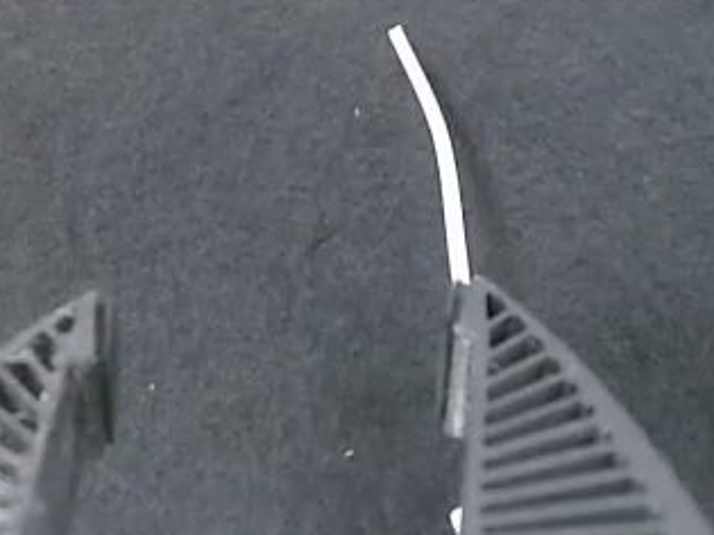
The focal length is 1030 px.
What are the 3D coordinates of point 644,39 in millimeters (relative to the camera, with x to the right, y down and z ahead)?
(66, -53, 247)

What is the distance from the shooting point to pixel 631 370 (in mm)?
204

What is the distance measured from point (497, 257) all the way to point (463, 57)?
55mm

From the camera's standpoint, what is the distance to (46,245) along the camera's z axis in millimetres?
215

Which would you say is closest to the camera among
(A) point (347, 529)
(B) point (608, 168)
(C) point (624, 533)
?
(C) point (624, 533)

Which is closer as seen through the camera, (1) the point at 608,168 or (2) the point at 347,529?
(2) the point at 347,529

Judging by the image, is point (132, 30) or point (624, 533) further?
point (132, 30)

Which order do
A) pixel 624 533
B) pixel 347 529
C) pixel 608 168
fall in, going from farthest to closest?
pixel 608 168 > pixel 347 529 > pixel 624 533

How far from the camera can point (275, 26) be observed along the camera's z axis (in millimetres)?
249

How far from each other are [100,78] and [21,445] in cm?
15.5

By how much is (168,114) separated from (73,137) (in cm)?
2.3

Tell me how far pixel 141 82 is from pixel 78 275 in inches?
2.12

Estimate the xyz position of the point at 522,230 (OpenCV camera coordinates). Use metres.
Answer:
(0.034, -0.008, 0.219)

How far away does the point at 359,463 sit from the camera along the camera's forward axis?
0.19 meters

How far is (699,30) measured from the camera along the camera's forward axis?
248 mm

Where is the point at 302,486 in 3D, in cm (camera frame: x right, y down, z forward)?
(-1.0, 4.0, 19.0)

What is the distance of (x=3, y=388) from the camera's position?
0.11 m

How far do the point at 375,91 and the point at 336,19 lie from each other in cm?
2.5

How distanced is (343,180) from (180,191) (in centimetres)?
3.6

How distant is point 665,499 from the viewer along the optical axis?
0.332ft

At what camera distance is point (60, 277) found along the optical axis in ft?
0.69

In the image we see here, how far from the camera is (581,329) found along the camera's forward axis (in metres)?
0.21

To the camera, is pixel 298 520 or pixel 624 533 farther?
pixel 298 520
